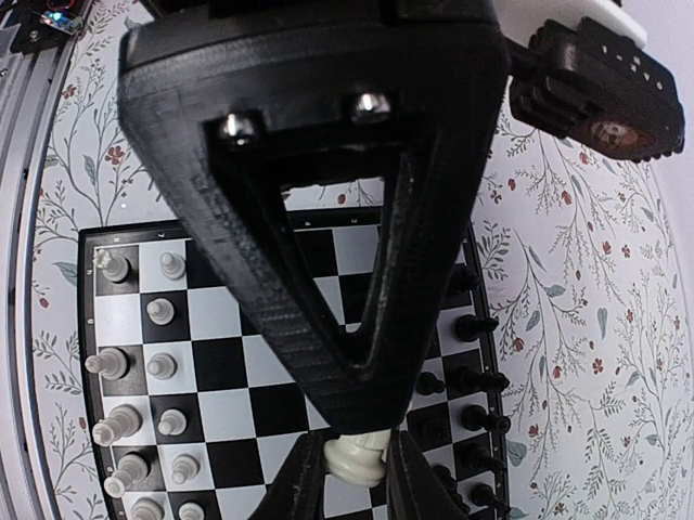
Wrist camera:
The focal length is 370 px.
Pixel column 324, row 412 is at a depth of 3 in.
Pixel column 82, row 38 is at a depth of 10 in.
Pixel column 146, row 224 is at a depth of 8 in.
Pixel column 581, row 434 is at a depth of 11 in.
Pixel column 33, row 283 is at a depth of 8 in.
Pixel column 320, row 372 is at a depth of 3 in.
